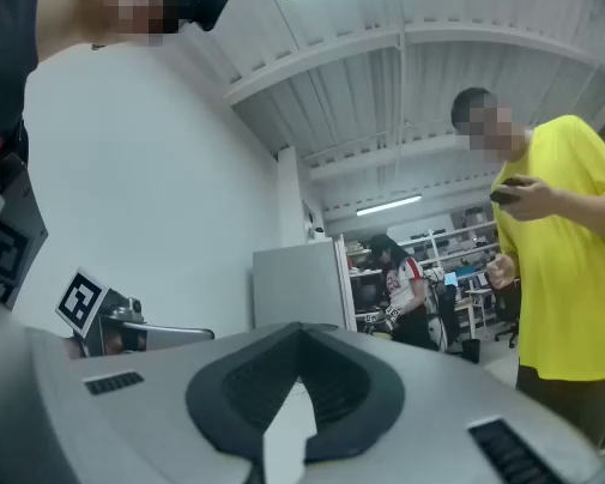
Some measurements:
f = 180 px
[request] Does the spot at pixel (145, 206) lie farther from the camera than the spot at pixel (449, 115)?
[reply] No.
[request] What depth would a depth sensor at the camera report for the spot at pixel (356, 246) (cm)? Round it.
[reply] 330 centimeters.
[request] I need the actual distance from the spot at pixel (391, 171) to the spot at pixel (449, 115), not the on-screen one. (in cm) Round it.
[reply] 125 centimeters.
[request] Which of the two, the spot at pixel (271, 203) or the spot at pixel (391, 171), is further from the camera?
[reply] The spot at pixel (391, 171).
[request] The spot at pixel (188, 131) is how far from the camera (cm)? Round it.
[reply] 85 centimeters.
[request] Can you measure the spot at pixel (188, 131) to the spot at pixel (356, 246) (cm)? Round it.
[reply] 306 centimeters.
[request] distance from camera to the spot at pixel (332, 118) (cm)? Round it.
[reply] 169 centimeters.
